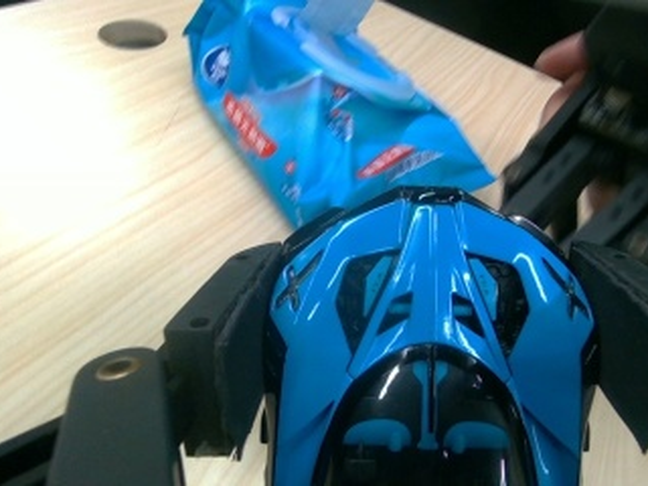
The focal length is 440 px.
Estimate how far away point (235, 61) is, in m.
0.26
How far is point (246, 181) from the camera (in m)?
0.27
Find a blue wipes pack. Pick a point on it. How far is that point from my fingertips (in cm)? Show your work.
Where the fingertips would meet: at (420, 272), depth ≈ 11.4 cm
Blue wipes pack: at (339, 134), depth ≈ 23.2 cm
Ahead = object depth - fingertip depth = 23.2 - 11.4 = 11.8 cm
Right of the fingertips ≈ -3.3 cm
Down from the fingertips ≈ -6.5 cm
Straight-line distance = sqrt(ahead^2 + right^2 + down^2) = sqrt(11.8^2 + (-3.3)^2 + (-6.5)^2) = 13.9 cm
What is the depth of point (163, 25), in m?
0.37
